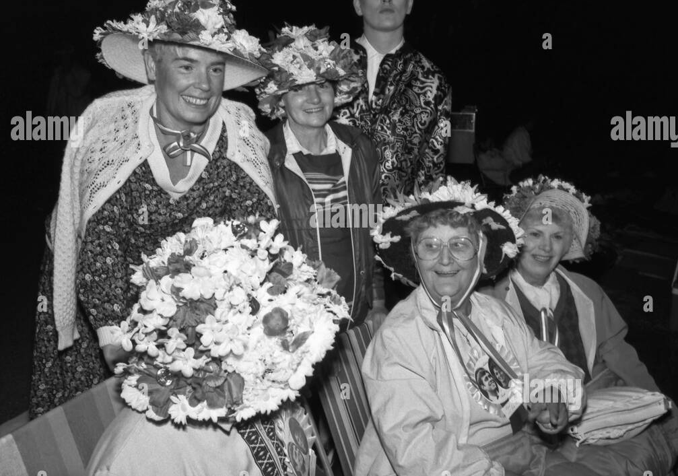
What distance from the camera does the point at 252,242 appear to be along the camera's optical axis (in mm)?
2631

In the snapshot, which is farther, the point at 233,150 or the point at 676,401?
the point at 676,401

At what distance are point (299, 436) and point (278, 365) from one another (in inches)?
20.0

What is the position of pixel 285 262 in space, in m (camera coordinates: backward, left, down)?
(-2.72, 0.16, 0.08)

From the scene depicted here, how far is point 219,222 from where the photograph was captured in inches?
123

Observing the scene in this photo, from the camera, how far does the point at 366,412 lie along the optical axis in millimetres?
3409

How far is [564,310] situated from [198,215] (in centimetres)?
155

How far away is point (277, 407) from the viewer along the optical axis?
8.94 feet

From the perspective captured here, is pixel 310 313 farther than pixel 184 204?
No

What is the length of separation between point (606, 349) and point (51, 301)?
2253 mm

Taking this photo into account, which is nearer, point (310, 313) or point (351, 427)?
point (310, 313)

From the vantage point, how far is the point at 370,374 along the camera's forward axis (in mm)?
2941

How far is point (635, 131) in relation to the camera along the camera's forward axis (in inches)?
253

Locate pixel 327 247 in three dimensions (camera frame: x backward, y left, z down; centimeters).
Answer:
(-371, 5, 4)

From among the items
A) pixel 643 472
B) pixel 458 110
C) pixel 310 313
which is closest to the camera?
pixel 310 313

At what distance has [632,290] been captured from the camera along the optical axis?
5.57 m

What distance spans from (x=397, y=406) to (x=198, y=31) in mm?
1471

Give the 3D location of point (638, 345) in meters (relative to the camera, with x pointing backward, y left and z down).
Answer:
(-5.12, -1.75, 0.63)

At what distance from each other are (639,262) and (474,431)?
3197 mm

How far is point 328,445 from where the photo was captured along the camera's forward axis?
382 centimetres

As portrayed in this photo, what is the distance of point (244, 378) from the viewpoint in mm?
2556

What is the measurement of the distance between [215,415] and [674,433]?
1.88 m

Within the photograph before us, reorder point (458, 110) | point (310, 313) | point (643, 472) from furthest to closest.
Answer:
point (458, 110), point (643, 472), point (310, 313)
